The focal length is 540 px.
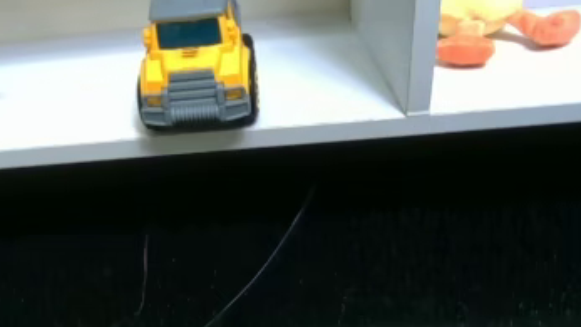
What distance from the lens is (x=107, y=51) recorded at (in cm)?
41.3

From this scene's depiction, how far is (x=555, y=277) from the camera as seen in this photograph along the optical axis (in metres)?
0.324

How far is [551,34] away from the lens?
34.9 cm

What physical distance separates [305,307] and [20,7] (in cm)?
34.1

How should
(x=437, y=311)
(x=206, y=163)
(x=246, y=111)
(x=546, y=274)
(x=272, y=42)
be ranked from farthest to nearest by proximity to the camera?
(x=206, y=163), (x=272, y=42), (x=546, y=274), (x=437, y=311), (x=246, y=111)

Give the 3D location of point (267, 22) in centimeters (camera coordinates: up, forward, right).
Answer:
(11.4, 44.7, -2.1)

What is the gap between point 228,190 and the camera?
417mm

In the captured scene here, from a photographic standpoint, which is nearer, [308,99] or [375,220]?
[308,99]

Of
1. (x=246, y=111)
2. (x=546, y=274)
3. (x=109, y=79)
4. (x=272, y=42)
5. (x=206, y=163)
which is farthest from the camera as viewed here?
(x=206, y=163)

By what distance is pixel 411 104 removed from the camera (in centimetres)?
29.5

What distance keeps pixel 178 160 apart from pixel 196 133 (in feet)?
0.570

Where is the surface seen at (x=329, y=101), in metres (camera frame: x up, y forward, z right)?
(0.035, 0.316, 0.021)

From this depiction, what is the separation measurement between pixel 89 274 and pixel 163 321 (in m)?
0.069

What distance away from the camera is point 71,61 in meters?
0.400

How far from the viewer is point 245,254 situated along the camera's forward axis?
0.351 metres

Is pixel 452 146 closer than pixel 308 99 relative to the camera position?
No

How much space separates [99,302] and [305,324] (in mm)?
125

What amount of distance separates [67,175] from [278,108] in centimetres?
23.0

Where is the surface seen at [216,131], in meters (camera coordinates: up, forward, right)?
(0.017, 0.289, -0.040)

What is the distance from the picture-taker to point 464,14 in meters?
0.352

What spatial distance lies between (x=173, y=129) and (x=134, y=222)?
0.406ft

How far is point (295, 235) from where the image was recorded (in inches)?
14.41
